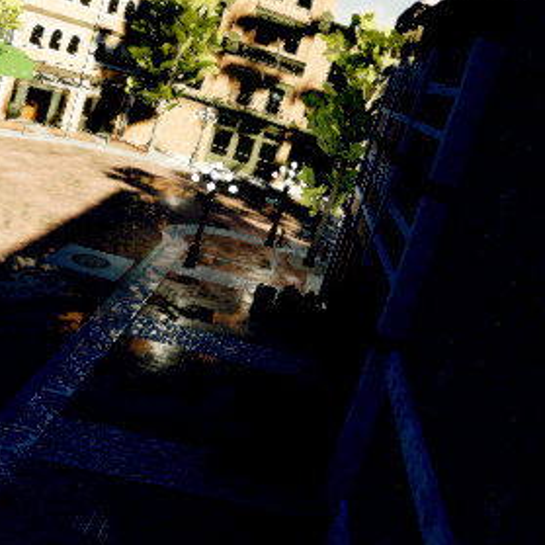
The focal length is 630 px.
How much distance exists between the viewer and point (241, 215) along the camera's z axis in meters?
31.0

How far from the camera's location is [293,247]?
2832 centimetres

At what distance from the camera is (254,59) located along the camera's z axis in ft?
123

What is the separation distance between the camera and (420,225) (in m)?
10.3

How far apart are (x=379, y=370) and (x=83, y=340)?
7487 mm

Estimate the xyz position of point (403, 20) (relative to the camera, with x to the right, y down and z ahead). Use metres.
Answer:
(9.67, -18.81, 43.57)

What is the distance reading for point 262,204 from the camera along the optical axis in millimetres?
34787

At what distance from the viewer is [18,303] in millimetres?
16808

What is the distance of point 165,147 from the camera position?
40678mm

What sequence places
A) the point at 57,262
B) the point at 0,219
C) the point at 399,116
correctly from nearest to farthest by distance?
the point at 399,116, the point at 57,262, the point at 0,219

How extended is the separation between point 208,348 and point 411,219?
23.6 feet

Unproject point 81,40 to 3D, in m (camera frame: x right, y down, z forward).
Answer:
(-10.49, -13.17, 35.93)

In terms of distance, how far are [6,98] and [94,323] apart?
77.2 ft

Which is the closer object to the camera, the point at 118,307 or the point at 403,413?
the point at 403,413

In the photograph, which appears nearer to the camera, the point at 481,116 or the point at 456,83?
the point at 481,116

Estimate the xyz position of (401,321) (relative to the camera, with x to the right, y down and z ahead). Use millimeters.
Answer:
(2264, 810, 10831)

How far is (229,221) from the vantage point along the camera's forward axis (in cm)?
2943

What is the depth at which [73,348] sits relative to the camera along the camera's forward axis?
596 inches

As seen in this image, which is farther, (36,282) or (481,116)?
(36,282)

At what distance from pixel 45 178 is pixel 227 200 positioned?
29.2ft

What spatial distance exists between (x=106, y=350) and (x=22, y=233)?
25.1ft

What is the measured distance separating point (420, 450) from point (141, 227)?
19104 mm

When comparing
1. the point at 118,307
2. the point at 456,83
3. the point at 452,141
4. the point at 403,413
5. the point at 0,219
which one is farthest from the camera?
the point at 0,219
